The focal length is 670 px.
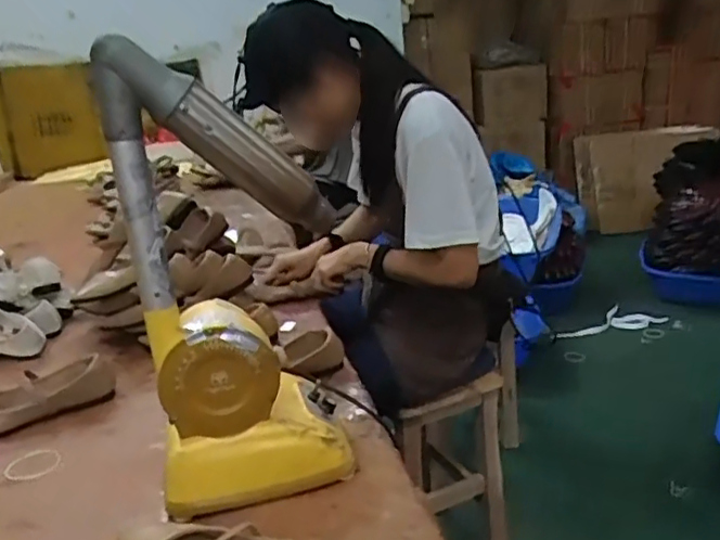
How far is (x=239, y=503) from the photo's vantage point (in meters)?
0.723

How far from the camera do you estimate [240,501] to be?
722 millimetres

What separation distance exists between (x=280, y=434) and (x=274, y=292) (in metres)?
0.609

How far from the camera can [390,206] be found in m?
1.244

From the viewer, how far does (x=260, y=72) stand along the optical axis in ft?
4.241

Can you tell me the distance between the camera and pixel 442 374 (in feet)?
4.184

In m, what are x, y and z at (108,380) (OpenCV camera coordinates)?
(-0.380, 0.166, 1.010)

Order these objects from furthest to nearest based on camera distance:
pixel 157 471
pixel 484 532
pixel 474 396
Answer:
pixel 484 532
pixel 474 396
pixel 157 471

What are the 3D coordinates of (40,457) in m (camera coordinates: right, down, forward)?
(-0.414, 0.242, 0.866)

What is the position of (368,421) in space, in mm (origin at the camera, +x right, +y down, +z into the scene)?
(11, 196, 866)

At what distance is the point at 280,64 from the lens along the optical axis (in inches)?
47.55

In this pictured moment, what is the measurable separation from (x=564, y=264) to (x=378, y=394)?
1.623 metres

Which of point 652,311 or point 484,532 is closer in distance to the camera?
point 484,532

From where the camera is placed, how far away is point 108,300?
45.87 inches

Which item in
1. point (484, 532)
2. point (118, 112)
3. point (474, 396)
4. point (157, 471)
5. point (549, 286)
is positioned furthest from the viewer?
point (549, 286)

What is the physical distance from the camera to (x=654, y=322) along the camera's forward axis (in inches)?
99.04

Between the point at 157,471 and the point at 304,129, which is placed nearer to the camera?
the point at 157,471

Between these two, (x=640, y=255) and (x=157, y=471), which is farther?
(x=640, y=255)

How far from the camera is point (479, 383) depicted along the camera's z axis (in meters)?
1.315

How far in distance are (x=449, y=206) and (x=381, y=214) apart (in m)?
0.163

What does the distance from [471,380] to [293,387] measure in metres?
0.557

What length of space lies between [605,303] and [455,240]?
174.0cm

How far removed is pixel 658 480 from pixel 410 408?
2.522 ft
